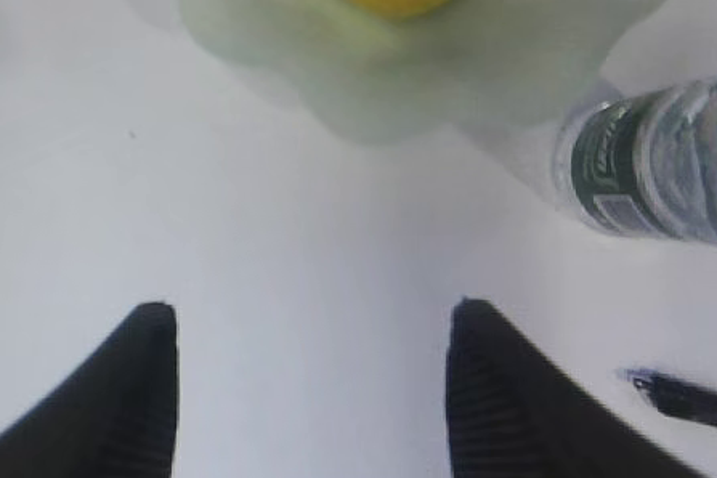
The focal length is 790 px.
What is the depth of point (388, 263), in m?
0.351
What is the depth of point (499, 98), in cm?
31.2
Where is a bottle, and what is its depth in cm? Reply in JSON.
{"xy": [706, 159], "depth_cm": 24.0}
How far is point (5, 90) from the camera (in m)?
0.348
